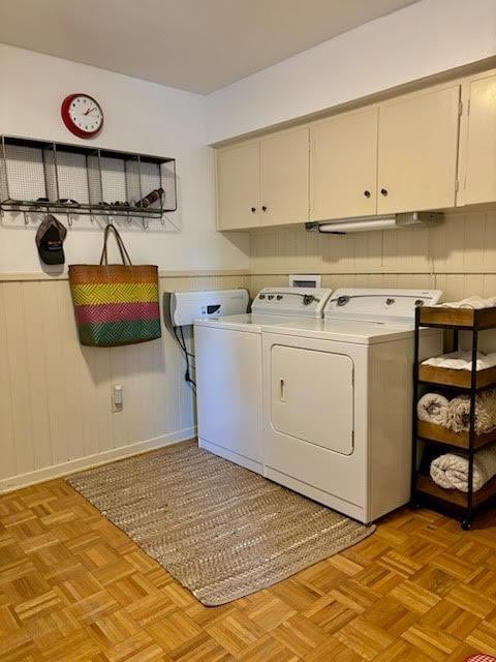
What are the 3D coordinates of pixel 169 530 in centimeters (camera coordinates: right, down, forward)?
(-37, 94, 240)

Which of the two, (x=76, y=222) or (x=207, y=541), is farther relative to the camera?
(x=76, y=222)

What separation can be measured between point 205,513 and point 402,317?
1452 millimetres

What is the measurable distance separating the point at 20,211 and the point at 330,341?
1.82m

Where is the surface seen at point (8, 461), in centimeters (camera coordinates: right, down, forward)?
(-134, 73, 286)

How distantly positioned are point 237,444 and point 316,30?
2331 mm

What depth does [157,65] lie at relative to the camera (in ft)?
9.96

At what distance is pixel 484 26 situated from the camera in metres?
2.14

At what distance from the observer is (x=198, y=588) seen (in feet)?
6.44

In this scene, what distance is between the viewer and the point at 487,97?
7.29 feet

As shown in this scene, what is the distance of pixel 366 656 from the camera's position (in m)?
1.62

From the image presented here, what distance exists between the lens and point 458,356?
251 centimetres

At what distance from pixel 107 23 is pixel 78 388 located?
6.48 ft

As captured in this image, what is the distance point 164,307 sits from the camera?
3.44 metres

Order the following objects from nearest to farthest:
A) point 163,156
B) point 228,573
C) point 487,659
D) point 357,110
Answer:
point 487,659, point 228,573, point 357,110, point 163,156

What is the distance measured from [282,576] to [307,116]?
2382mm

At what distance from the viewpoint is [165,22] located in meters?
2.51

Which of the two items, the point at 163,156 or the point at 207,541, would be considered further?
the point at 163,156

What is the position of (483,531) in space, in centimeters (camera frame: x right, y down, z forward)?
(107, 91, 233)

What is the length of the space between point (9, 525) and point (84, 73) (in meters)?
2.51

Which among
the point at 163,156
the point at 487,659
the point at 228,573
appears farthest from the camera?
the point at 163,156

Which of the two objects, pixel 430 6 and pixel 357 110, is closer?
pixel 430 6

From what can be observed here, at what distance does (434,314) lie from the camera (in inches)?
93.8
